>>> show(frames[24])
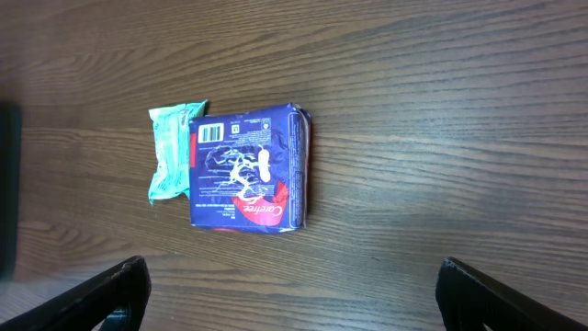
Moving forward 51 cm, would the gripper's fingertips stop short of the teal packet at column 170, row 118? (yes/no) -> no
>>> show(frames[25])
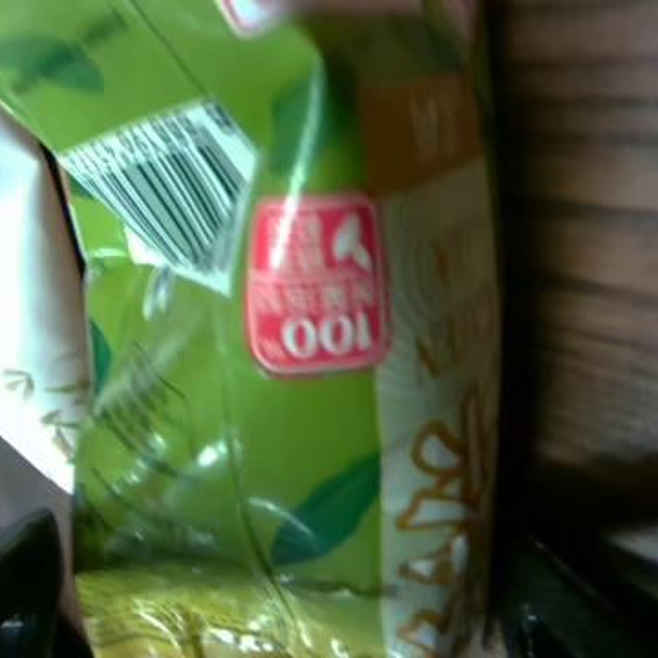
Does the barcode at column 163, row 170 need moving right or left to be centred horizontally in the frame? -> right
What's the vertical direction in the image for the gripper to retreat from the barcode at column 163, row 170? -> down
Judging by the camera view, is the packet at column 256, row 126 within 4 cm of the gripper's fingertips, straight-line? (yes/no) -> no
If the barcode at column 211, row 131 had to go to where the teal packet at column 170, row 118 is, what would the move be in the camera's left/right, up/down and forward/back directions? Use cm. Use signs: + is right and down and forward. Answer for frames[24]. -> (-7.0, -2.4, +6.4)
